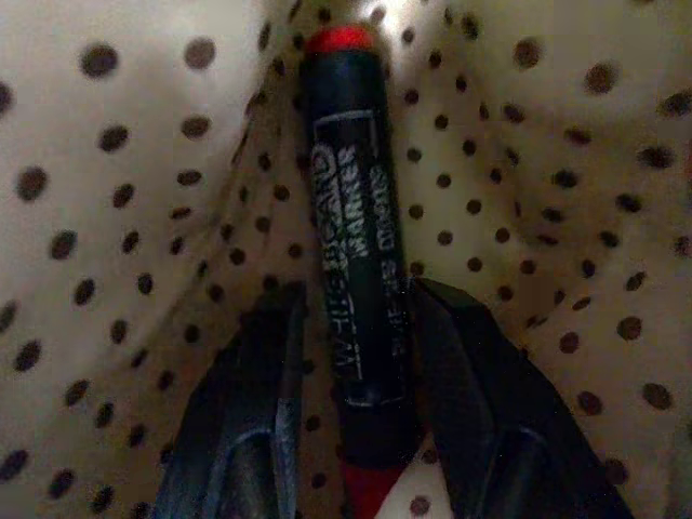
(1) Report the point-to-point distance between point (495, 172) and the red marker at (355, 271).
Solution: 0.043 m.
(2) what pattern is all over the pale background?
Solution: dark polka dots
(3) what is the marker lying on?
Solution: the marker is lying on a light-coloured piece of fabric.
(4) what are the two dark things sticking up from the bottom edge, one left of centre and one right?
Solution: they're the two jaws of a gripper.
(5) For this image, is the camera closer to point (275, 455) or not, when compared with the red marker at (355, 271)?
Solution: Yes.
